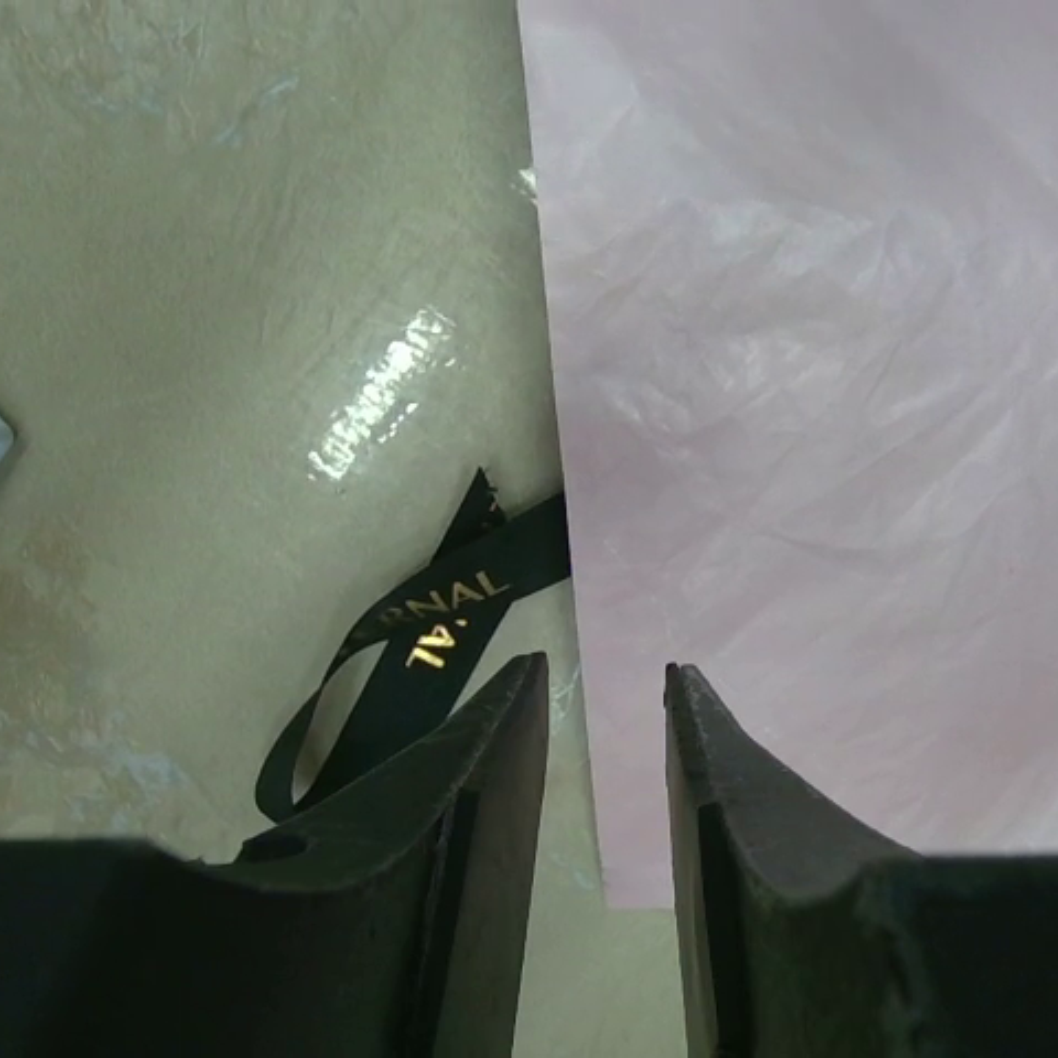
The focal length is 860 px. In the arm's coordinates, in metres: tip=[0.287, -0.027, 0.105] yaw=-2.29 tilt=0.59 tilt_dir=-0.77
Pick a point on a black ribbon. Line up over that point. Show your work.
Black ribbon: at (435, 622)
Where the gripper would land: (608, 553)
Gap right in the picture ≈ -0.048 m
Gap up in the picture ≈ -0.023 m
Picture right, in the arm's axes = (cos(yaw), sin(yaw)) = (cos(-2.29), sin(-2.29)) = (-0.659, -0.752)
Picture up, in the arm's axes = (-sin(yaw), cos(yaw)) = (0.752, -0.659)
Move = gap right * picture right + gap up * picture up = -0.048 * (-0.659, -0.752) + (-0.023) * (0.752, -0.659) = (0.014, 0.051) m
Goal = tip + move = (0.287, -0.027) + (0.014, 0.051) = (0.301, 0.024) m
Distance to move = sqrt(0.014^2 + 0.051^2) = 0.053 m
Lined up before the move (within 0.02 m)? 0.053 >= 0.02, so no
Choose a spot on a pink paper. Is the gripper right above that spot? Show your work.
Pink paper: at (951, 298)
Where the gripper would land: (608, 553)
Gap right in the picture ≈ 0.086 m
Gap up in the picture ≈ 0.066 m
Picture right, in the arm's axes = (cos(yaw), sin(yaw)) = (cos(-2.29), sin(-2.29)) = (-0.659, -0.752)
Picture up, in the arm's axes = (-sin(yaw), cos(yaw)) = (0.752, -0.659)
Move = gap right * picture right + gap up * picture up = 0.086 * (-0.659, -0.752) + 0.066 * (0.752, -0.659) = (-0.007, -0.108) m
Goal = tip + move = (0.287, -0.027) + (-0.007, -0.108) = (0.280, -0.135) m
Distance to move = sqrt((-0.007)^2 + (-0.108)^2) = 0.108 m
Lined up (within 0.02 m)? 0.108 >= 0.02, so no
